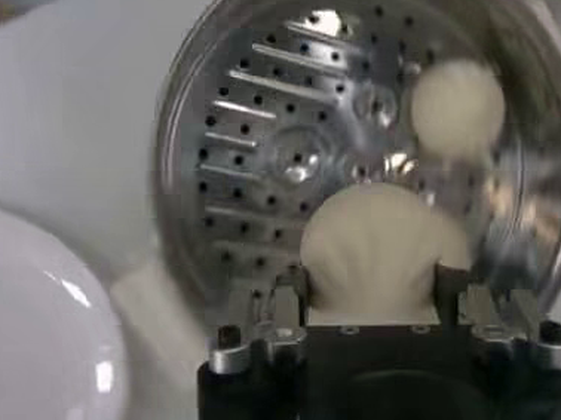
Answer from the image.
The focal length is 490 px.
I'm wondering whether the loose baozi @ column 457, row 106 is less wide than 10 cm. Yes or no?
Yes
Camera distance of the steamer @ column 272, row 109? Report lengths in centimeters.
35.7
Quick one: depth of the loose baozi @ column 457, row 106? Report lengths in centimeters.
35.7
